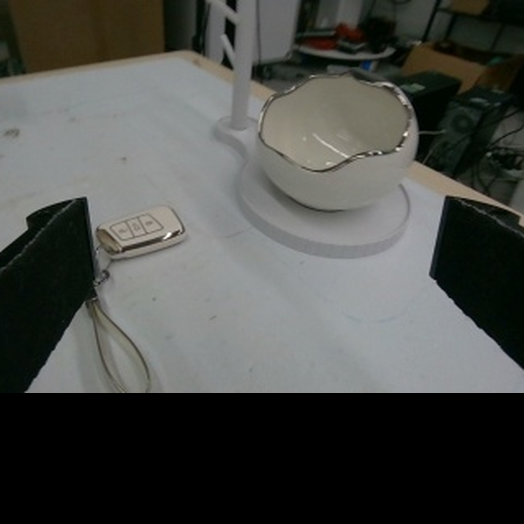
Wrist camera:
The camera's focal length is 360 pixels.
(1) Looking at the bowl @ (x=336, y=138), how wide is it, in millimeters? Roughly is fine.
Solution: 125 millimeters
